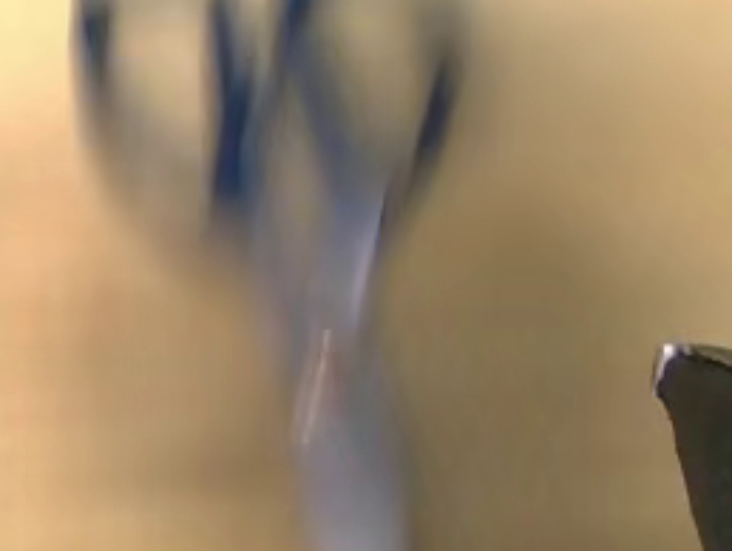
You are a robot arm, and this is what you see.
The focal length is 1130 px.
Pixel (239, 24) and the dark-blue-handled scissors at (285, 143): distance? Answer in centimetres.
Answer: about 3.5 centimetres
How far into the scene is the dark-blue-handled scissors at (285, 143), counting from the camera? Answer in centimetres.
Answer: about 24.5 centimetres
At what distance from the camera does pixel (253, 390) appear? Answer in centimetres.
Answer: about 21.8 centimetres
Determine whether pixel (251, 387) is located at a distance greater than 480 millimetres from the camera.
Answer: no
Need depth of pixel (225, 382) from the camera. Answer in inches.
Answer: about 8.6 inches
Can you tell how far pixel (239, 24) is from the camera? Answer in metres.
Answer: about 0.259 metres
